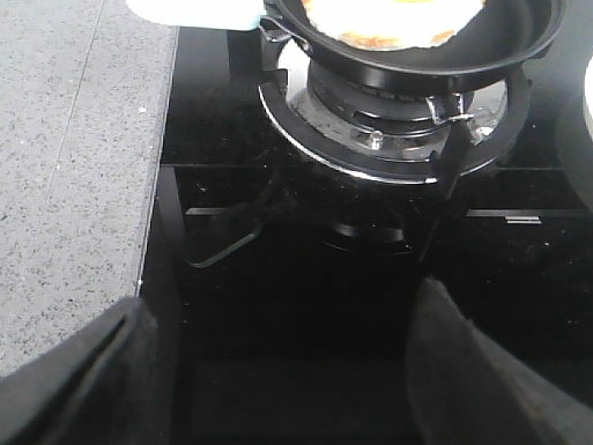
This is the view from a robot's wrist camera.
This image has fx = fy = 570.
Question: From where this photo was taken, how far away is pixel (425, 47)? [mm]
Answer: 310

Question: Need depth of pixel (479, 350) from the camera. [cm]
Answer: 9.3

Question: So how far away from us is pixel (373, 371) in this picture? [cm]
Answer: 27.0

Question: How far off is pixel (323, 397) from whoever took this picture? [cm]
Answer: 26.3

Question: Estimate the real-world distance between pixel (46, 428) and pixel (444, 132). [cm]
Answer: 31.3

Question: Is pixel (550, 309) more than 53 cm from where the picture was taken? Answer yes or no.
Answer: no

